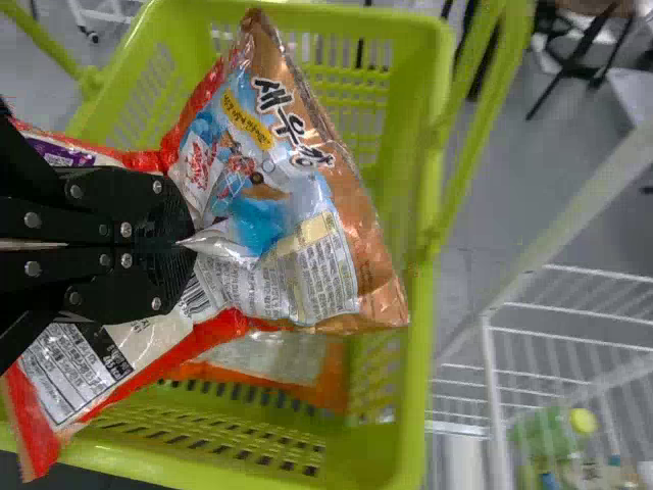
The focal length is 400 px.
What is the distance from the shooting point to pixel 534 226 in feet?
4.765

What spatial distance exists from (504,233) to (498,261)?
0.419 feet

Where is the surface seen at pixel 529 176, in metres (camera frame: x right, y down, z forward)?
(0.787, -0.266, 1.592)

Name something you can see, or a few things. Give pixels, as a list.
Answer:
- orange-edged packet (329, 386)
- crumpled red-and-brown snack bag (291, 194)
- green basket (413, 368)

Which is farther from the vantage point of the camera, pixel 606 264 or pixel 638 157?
pixel 606 264

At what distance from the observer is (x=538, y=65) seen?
2.050 metres

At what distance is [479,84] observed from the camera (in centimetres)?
180.9

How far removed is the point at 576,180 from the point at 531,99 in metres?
0.512

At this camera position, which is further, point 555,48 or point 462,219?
point 555,48

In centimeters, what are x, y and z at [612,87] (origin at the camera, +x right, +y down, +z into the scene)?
(133.2, -73.7, 188.4)

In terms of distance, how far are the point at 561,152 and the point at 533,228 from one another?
472 mm

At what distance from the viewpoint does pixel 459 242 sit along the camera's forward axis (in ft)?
4.562

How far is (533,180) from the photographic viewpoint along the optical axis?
5.180 feet

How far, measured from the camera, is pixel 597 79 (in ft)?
6.404

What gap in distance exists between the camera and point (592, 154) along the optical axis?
1686mm

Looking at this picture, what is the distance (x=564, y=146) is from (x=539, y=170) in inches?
8.75

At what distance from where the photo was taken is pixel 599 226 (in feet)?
4.835

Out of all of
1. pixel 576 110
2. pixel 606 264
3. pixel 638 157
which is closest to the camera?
pixel 638 157
